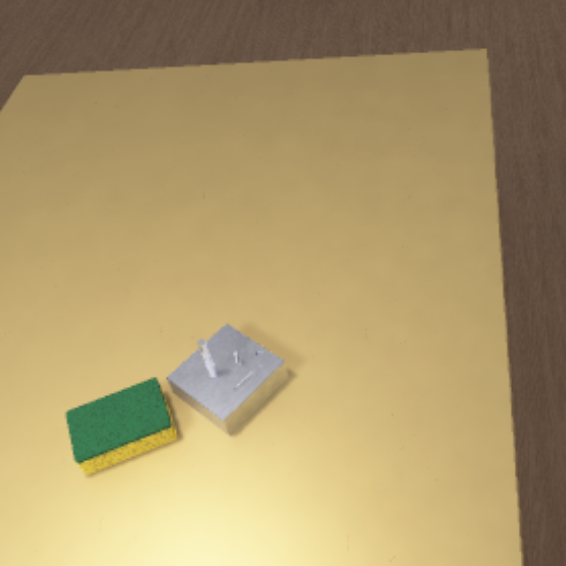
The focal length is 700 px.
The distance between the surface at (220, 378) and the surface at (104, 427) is 13.4 cm.
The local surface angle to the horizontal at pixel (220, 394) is 0°.
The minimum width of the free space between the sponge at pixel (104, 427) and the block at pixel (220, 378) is 1.0 cm.
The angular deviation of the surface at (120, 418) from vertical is 90°.
